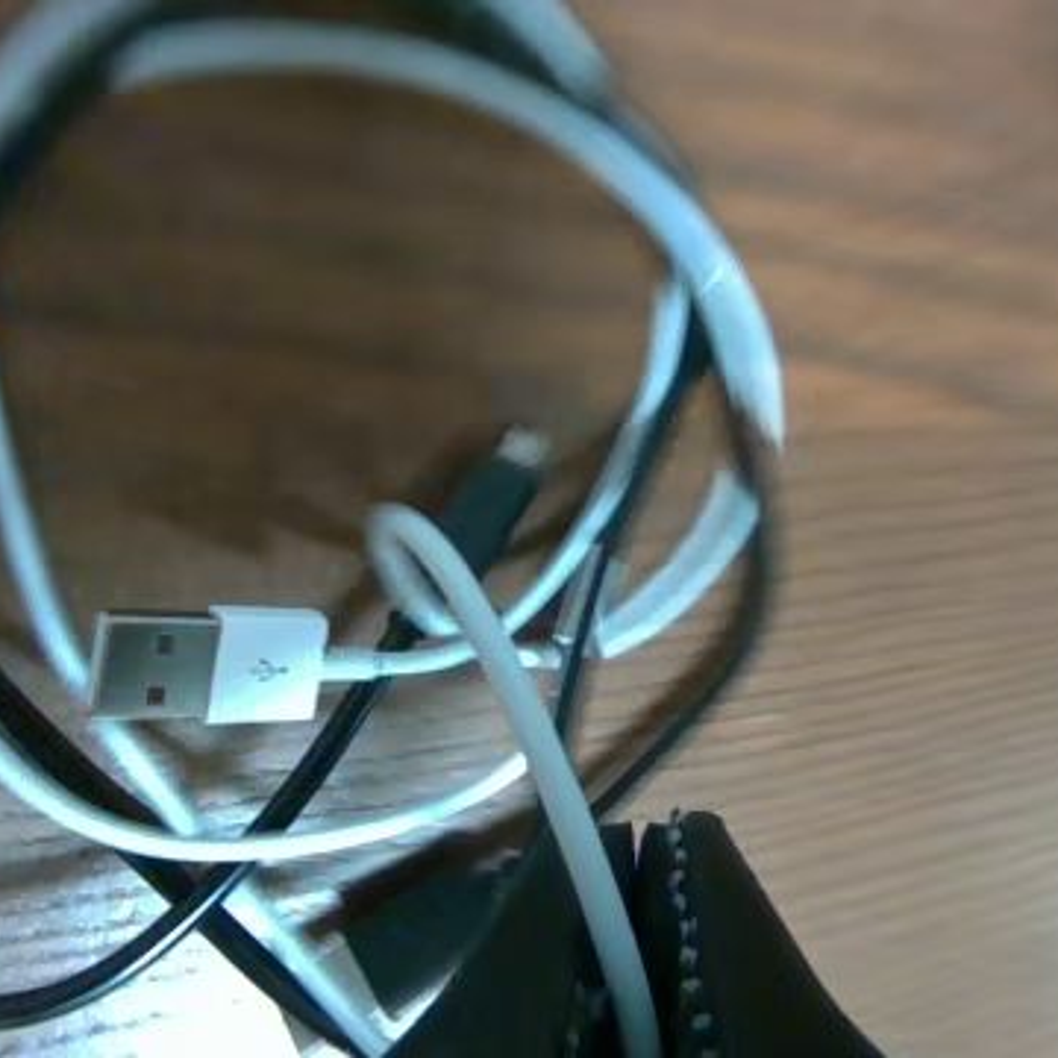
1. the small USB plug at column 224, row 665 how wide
1.5 cm.
